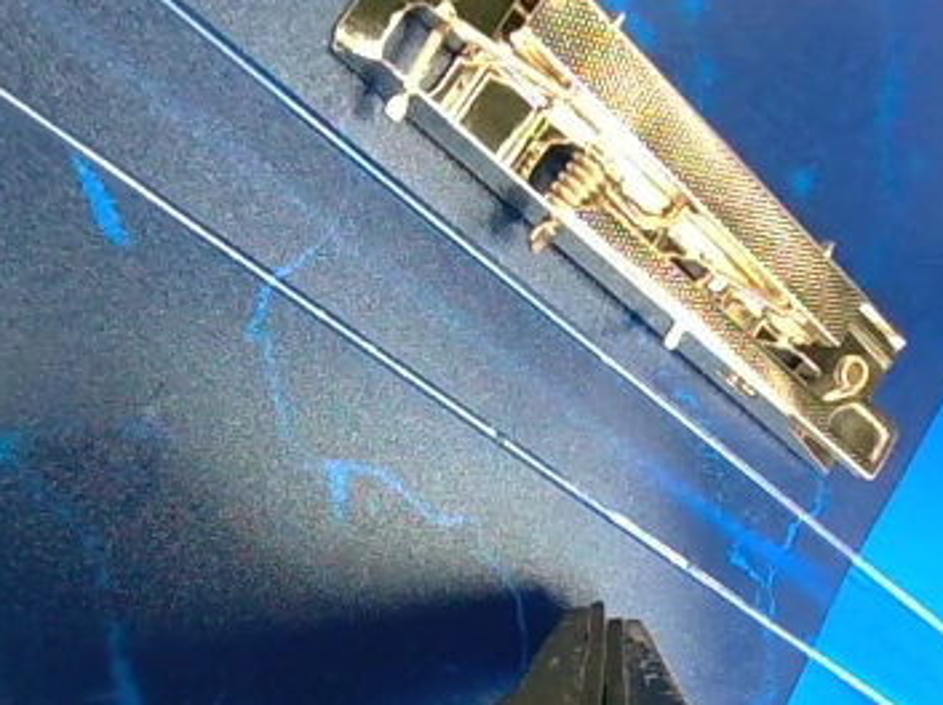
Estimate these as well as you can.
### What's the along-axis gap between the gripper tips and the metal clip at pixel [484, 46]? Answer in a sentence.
Measured along the approach axis, the fingertips are short of the metal clip at pixel [484, 46] by 48 millimetres.

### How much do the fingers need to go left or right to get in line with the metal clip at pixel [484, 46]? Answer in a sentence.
The horizontal offset in the image from the tool tip to the metal clip at pixel [484, 46] is 16 millimetres to the left.

